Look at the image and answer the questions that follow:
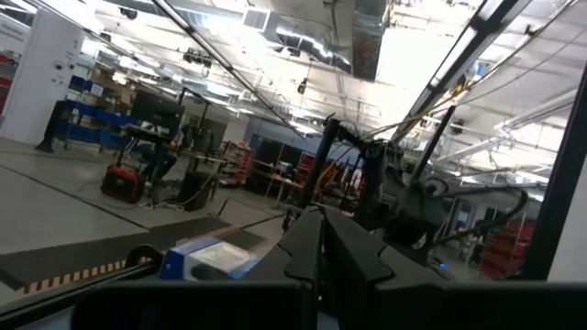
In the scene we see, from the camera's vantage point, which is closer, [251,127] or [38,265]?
[38,265]

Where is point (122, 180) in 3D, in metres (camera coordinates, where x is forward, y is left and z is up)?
(3.726, 2.194, -0.155)

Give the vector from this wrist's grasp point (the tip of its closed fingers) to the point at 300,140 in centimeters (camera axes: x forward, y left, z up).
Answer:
(523.3, -6.6, 50.6)

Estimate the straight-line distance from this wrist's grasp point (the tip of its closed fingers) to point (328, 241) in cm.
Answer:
1.8

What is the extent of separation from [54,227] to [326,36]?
3.328 meters

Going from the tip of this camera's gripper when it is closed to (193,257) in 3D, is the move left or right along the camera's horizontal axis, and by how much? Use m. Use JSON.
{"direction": "left", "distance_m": 0.205}

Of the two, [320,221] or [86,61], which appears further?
[86,61]

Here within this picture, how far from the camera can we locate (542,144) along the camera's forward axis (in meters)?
3.957

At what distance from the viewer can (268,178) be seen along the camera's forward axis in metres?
5.359

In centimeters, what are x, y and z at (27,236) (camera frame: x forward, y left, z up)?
(217.6, 199.3, -51.2)

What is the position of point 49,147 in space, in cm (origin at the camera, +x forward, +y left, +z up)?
(473.1, 398.1, 33.4)

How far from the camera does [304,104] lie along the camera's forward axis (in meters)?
5.181

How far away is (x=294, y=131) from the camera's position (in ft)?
17.536

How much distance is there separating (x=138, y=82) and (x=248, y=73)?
195.5cm

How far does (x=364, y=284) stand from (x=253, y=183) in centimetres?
537.5

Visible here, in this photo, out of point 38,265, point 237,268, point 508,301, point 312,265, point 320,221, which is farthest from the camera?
point 38,265

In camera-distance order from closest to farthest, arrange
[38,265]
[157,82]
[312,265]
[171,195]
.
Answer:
[312,265]
[38,265]
[171,195]
[157,82]

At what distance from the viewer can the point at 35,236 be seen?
2.224m

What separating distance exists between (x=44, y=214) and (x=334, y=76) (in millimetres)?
4000

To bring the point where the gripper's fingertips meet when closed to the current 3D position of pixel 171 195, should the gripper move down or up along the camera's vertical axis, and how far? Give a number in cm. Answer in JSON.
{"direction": "down", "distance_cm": 37.0}

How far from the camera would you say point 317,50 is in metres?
3.585

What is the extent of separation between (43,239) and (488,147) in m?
5.256

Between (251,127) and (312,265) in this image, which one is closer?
(312,265)

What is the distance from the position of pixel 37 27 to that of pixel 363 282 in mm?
6200

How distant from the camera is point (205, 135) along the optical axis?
17.163ft

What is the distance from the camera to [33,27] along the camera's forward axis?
436.6 centimetres

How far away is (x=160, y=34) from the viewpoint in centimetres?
496.7
